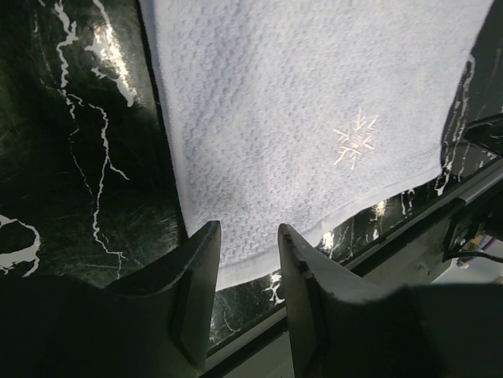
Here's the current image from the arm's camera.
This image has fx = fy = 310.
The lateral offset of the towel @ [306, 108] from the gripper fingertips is 3.2 cm right.
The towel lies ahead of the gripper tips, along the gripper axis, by 6.6 cm.
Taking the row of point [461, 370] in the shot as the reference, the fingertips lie above it.
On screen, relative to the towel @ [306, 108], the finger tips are lower.
